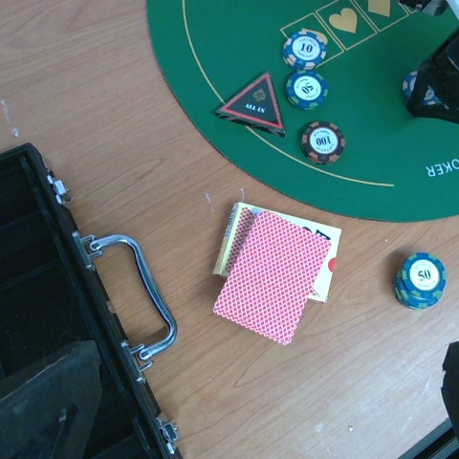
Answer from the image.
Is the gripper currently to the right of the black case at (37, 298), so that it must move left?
yes
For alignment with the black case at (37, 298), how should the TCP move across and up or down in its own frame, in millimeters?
186 mm left, 101 mm down.
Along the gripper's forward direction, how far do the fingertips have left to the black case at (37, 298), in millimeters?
172 mm forward.
